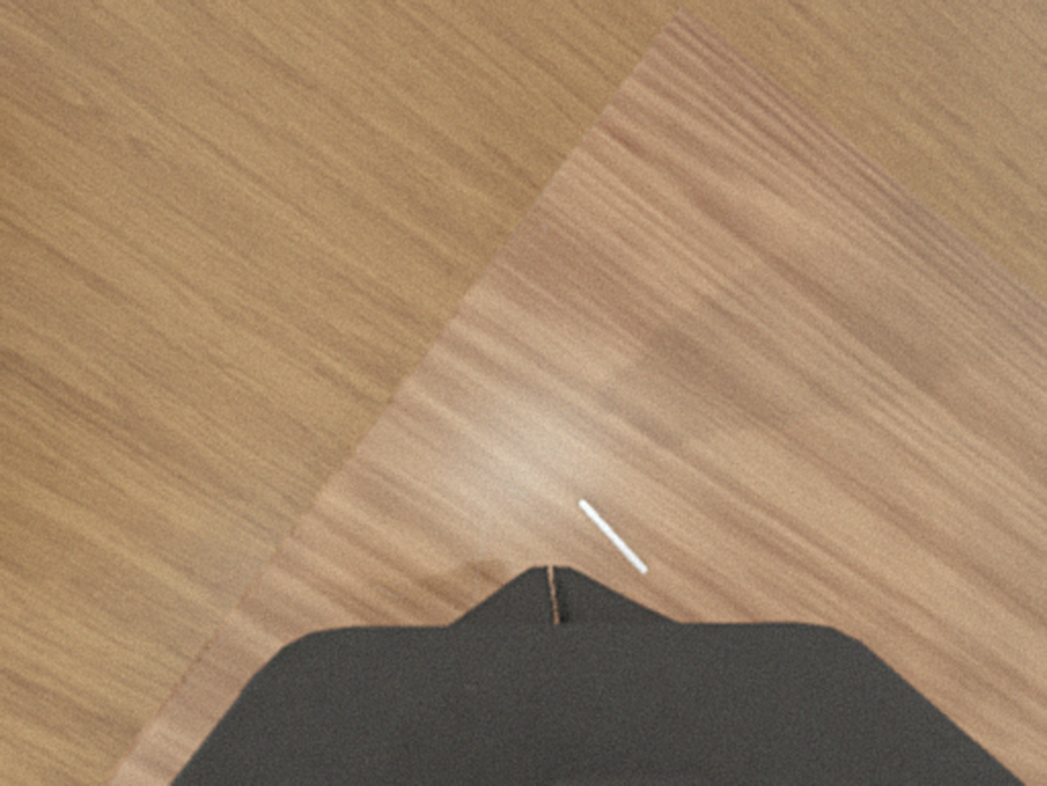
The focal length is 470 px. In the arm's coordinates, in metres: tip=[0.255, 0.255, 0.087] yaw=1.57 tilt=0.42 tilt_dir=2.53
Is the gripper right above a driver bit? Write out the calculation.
Driver bit: pixel (612, 537)
Going straight down, the gripper lands at: (514, 555)
Offset right in the picture: about 0.039 m
Offset up in the picture: about 0.006 m
Picture right, in the arm's axes = (cos(yaw), sin(yaw)) = (cos(1.57), sin(1.57)) = (0.001, 1.000)
Picture up, in the arm's axes = (-sin(yaw), cos(yaw)) = (-1.000, 0.001)
Move = offset right * picture right + offset up * picture up = 0.039 * (0.001, 1.000) + 0.006 * (-1.000, 0.001) = (-0.006, 0.039) m
Goal = tip + move = (0.255, 0.255) + (-0.006, 0.039) = (0.249, 0.294) m
Length of the move = sqrt((-0.006)^2 + 0.039^2) = 0.039 m
Lined up (within 0.02 m)? 0.039 >= 0.02, so no
